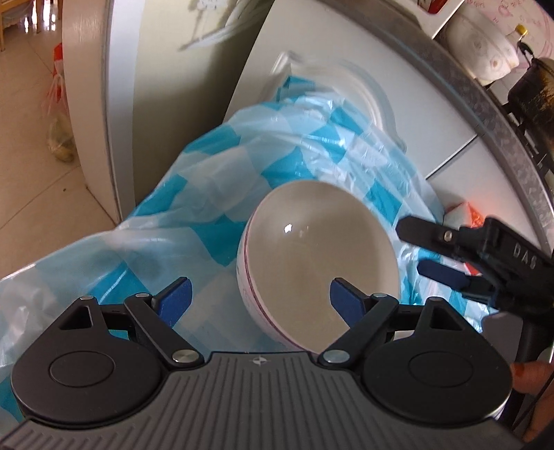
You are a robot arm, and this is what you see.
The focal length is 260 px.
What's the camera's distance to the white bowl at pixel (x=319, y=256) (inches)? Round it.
8 in

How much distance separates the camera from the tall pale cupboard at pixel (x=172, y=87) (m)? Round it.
0.45 m

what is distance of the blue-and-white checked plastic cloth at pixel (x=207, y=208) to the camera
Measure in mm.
195 mm

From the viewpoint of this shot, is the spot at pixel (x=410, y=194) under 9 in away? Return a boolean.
false

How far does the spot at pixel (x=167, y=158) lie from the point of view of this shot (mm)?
632 mm

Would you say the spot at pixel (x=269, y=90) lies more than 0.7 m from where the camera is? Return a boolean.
false

